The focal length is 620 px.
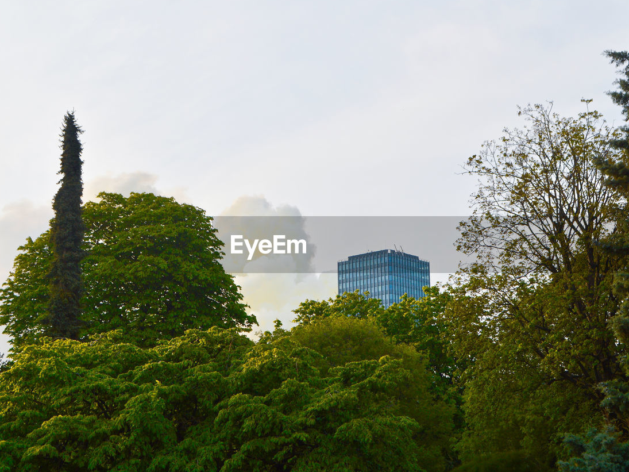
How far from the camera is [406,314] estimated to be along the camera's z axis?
46.1 m

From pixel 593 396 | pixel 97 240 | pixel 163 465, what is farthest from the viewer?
pixel 97 240

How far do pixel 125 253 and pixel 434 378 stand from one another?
2080cm

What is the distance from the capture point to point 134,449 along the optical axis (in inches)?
584

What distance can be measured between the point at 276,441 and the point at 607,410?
35.8 ft

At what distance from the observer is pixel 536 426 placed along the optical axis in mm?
26476

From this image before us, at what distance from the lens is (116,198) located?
128 feet

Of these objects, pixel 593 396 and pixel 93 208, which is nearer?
pixel 593 396

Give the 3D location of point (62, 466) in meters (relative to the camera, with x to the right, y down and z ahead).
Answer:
(-6.11, 5.60, 15.07)

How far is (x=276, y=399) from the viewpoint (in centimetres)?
1582

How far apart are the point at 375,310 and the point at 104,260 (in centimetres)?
2080

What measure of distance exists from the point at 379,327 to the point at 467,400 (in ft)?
36.9

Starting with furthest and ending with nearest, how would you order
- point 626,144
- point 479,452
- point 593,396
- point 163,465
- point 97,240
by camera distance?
point 97,240 > point 479,452 > point 593,396 > point 626,144 > point 163,465

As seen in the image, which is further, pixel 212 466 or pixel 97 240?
pixel 97 240

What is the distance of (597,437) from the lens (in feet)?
54.2

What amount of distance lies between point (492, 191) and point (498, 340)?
630 cm

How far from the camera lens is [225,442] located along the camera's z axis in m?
15.3

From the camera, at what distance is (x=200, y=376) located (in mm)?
16272

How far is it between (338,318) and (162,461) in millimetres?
19911

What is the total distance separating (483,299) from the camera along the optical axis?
82.7 ft

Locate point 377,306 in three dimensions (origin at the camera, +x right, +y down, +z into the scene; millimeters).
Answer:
(4981, 5621, 49151)

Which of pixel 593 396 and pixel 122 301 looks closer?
pixel 593 396

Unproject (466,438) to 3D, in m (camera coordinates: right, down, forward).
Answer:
(7.92, 10.56, 32.14)
